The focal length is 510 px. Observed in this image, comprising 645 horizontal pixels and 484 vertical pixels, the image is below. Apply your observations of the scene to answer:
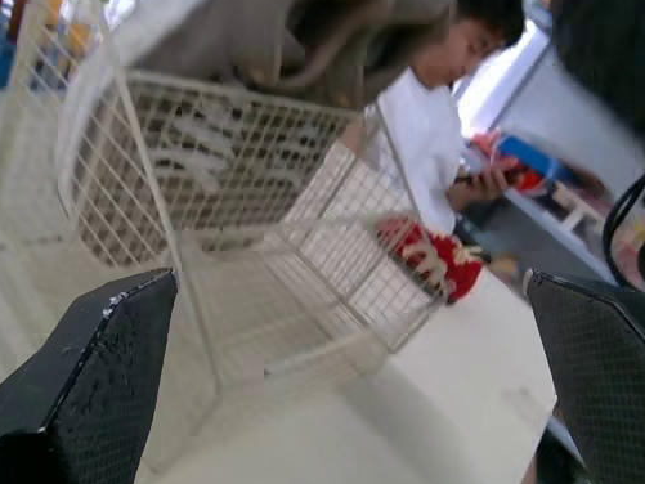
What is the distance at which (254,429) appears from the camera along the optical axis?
0.342 metres

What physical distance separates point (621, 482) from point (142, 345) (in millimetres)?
74

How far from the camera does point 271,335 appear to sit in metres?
0.431

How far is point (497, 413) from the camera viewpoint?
0.525 metres

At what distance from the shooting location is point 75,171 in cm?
29.7

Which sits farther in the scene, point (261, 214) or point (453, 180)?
point (453, 180)

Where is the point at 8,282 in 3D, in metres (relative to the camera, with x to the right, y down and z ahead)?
(-0.205, 0.026, 0.321)

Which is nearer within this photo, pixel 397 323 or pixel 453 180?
pixel 397 323

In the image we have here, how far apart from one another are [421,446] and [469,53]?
830mm

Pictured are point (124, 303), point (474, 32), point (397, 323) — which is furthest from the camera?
point (474, 32)

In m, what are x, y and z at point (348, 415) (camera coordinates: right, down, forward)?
(0.021, 0.139, 0.405)

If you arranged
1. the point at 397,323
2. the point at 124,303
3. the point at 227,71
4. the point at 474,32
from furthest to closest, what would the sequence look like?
the point at 474,32 > the point at 397,323 > the point at 227,71 > the point at 124,303

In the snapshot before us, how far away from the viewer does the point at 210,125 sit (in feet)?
0.994

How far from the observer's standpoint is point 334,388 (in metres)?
0.421

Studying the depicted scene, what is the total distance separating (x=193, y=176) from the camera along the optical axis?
32.6 centimetres

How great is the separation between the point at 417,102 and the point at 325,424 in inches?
33.52

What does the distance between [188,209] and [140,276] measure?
0.262 metres

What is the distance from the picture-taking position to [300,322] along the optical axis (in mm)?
466

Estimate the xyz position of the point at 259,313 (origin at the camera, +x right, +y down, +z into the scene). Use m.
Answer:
(-0.056, 0.063, 0.445)

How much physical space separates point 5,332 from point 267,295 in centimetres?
22.3

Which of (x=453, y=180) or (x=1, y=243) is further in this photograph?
(x=453, y=180)

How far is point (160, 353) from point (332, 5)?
0.860 ft

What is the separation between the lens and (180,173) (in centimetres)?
31.7
